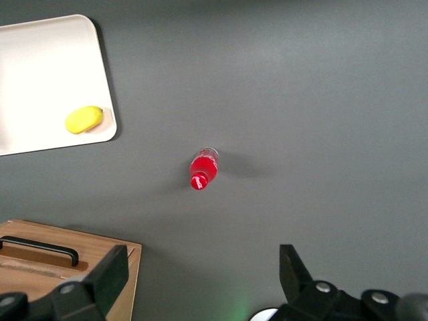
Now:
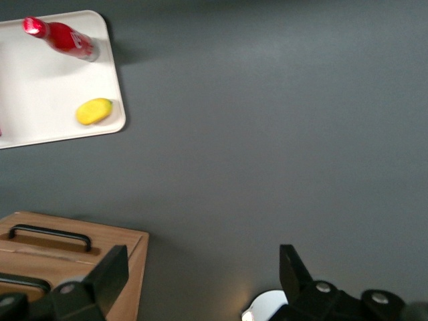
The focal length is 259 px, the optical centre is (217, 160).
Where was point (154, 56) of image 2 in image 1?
[146, 61]
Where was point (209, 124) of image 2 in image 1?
[204, 133]
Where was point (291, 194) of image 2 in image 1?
[292, 208]
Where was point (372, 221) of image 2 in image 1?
[382, 238]
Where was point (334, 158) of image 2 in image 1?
[340, 171]
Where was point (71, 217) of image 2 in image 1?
[64, 226]
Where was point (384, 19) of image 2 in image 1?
[398, 18]
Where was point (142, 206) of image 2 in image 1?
[135, 217]
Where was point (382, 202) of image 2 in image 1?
[392, 219]
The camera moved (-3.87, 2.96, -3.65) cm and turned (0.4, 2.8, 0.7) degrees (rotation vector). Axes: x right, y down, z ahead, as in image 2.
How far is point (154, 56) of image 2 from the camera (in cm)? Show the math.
Match in image 1: (146, 61)
Lens distortion: small
With the camera's turn undone = (146, 61) rotated by (-0.4, -2.8, -0.7) degrees = (131, 63)
Shift in x = 131 - 154 = -23 px
Pixels from centre = 131 - 217 = -86 px
Depth = (focal length * move right - pixels from centre * move ahead) / shift = (259 * (-3.87) - (-86) * (-3.65)) / (-23) = (-1002.33 - 313.9) / (-23) = -1316.23 / (-23) = 57.2 cm
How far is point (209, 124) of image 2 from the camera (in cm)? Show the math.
Match in image 1: (204, 133)
Lens distortion: small
With the camera's turn undone = (204, 133) rotated by (-0.4, -2.8, -0.7) degrees = (191, 135)
Shift in x = 191 - 209 = -18 px
Pixels from centre = 191 - 217 = -26 px
Depth = (focal length * move right - pixels from centre * move ahead) / shift = (259 * (-3.87) - (-26) * (-3.65)) / (-18) = (-1002.33 - 94.9) / (-18) = -1097.23 / (-18) = 61.0 cm
